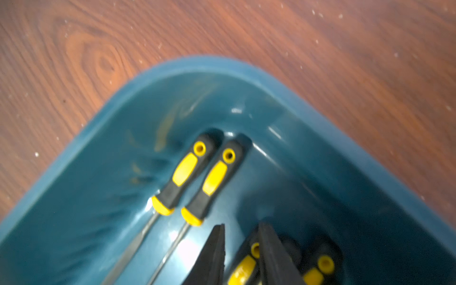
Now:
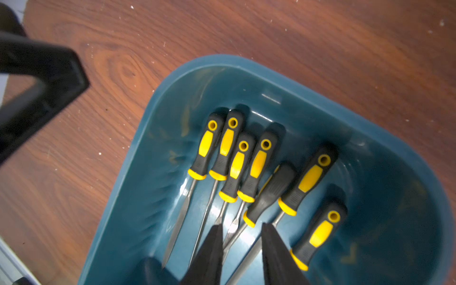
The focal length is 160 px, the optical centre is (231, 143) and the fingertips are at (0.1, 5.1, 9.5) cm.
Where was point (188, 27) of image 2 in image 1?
[193, 36]
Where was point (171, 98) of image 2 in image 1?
[149, 99]
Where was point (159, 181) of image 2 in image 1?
[106, 203]
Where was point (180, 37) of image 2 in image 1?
[180, 43]
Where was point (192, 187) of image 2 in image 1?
[151, 221]
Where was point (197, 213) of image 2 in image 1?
[149, 258]
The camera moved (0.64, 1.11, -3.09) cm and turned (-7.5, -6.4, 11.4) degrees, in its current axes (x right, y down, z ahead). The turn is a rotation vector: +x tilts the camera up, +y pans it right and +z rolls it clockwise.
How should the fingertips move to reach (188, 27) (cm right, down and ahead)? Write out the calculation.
Match in image 1: (193, 36)
Lens distortion: small, but non-square pixels can throw off triangulation
Estimated depth: about 16.6 cm
Right of the camera: about -4.5 cm
Down from the camera: about -11.2 cm
From the fingertips = (right, down, depth) - fingertips = (-4.5, -11.2, 16.6) - (0.1, 5.1, 9.5) = (-4.6, -16.3, 7.1) cm
Between the fingers? no
